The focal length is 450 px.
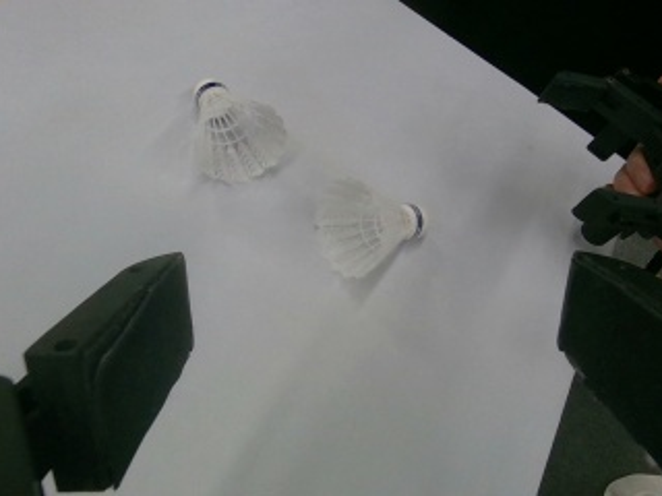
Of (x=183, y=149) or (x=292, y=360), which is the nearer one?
(x=292, y=360)

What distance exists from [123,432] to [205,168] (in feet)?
0.848

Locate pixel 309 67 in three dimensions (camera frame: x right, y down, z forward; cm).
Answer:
(-1.9, -15.9, 39.5)

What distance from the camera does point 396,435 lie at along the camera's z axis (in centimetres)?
26.4

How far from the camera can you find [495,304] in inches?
13.06

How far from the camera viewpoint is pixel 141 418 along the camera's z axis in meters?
0.075

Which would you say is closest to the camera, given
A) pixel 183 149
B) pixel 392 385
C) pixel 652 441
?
pixel 652 441

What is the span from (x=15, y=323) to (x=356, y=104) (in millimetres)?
295

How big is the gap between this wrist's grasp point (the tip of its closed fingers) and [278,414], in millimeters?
166

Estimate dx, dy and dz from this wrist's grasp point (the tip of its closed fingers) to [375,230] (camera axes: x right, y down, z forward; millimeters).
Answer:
(22, -20, 211)

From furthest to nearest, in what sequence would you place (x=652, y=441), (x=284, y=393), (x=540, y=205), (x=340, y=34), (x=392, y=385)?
(x=340, y=34) → (x=540, y=205) → (x=392, y=385) → (x=284, y=393) → (x=652, y=441)

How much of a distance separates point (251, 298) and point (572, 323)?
0.212 meters

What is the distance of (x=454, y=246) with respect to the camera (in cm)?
34.5

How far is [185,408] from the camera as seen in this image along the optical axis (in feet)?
0.779

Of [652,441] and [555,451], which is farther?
[555,451]

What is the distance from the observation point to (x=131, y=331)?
7.2 cm

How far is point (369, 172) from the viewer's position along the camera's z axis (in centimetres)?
35.7

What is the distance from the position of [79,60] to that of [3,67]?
0.155 feet

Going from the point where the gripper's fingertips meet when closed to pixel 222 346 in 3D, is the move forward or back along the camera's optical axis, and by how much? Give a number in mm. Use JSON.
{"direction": "forward", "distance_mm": 145}

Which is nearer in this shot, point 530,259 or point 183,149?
point 183,149

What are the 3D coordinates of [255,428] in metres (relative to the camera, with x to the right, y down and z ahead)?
(-0.041, 0.098, 0.243)

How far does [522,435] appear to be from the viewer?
0.944 ft

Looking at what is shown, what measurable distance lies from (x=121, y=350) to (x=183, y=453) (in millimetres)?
187

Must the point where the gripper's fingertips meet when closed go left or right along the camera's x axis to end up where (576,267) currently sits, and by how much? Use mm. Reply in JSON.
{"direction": "right", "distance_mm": 40}

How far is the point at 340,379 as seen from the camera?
0.886 ft

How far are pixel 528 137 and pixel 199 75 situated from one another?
0.309 metres

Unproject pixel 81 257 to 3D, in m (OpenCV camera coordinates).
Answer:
(-0.144, 0.005, 0.259)
